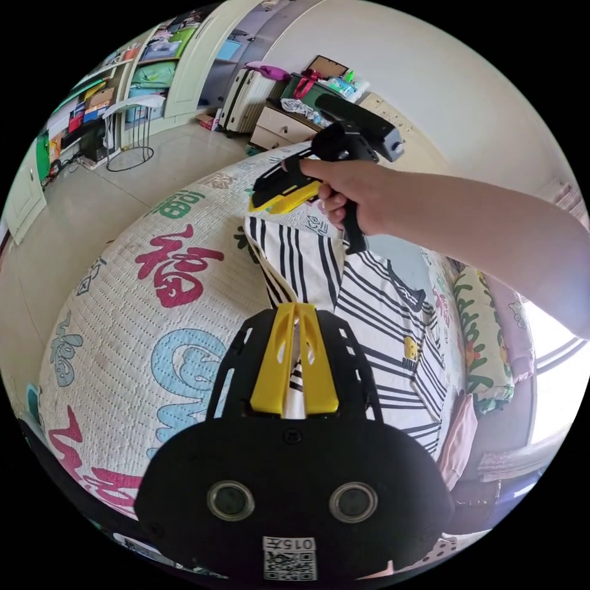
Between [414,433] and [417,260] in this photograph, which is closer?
[414,433]

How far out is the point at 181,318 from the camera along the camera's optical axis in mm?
210

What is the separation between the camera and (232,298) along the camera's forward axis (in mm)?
260

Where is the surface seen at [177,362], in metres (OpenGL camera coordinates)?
(-0.158, -0.082, -0.187)

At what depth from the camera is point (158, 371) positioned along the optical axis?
16.8cm

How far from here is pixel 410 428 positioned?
0.31m

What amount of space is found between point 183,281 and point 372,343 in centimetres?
37.5

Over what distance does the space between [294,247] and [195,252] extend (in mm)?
194

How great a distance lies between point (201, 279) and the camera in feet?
0.80

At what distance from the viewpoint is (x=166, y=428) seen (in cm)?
14.4

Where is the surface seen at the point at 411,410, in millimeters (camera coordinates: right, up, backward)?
(298, -285, -335)

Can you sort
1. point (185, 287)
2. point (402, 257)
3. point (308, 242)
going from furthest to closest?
point (402, 257) → point (308, 242) → point (185, 287)

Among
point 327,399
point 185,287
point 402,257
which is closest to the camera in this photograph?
point 327,399

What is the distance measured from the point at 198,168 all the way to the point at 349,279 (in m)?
1.52

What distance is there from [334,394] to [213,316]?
221mm

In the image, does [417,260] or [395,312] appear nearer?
[395,312]

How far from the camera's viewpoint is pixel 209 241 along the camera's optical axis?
0.27 metres

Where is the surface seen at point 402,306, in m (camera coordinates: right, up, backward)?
(0.316, -0.019, -0.462)

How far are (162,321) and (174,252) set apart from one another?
11.5 cm

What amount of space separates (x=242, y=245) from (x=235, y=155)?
1.69m

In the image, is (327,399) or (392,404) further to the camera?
(392,404)

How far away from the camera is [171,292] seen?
8.36 inches

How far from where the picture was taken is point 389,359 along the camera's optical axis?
0.35 m
